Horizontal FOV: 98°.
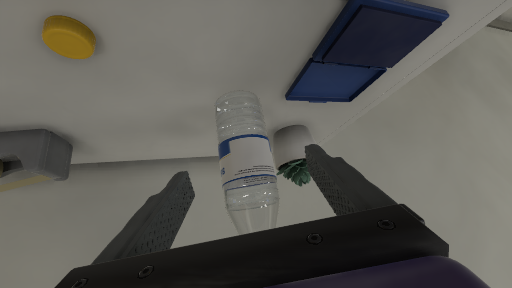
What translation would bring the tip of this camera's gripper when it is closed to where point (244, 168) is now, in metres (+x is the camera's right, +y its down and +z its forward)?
(-0.006, 0.003, 0.052)

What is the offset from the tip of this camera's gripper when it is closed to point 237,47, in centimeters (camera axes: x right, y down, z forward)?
(-1.2, -11.6, 3.1)

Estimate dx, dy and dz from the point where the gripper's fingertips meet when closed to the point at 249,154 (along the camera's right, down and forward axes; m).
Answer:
(-0.001, -0.011, 0.058)

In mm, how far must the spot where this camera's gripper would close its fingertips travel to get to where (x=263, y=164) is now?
61

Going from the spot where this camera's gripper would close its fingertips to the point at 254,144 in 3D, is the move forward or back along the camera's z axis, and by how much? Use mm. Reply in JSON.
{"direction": "forward", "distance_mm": 65}

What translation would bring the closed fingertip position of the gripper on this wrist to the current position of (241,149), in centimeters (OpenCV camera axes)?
(-1.0, -1.7, 6.0)

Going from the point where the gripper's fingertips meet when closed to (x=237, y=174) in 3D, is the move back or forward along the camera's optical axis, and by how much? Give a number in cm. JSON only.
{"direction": "forward", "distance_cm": 5.2}

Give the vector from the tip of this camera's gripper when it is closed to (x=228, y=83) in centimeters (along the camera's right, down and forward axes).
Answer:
(-2.6, -9.4, 7.8)

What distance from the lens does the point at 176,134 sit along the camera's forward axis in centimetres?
35.9

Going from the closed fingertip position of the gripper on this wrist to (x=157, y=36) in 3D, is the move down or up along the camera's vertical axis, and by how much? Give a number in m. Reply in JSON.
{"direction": "up", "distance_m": 0.114}

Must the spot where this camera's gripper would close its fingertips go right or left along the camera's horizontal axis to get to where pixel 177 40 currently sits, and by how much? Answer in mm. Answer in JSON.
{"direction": "left", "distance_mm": 63}

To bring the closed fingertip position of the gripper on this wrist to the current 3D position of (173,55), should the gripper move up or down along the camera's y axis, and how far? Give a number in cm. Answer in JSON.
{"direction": "up", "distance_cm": 10.7}

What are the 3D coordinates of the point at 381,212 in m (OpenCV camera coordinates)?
(0.039, 0.021, 0.069)

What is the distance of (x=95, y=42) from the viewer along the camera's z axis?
0.18 meters

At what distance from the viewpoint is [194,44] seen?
0.20 m

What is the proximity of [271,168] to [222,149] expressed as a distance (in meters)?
0.06

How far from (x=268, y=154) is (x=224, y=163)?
0.05 metres

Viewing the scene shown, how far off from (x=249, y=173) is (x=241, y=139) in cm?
4.0

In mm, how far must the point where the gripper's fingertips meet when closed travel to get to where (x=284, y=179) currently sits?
351

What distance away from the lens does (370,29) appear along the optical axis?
0.20 metres
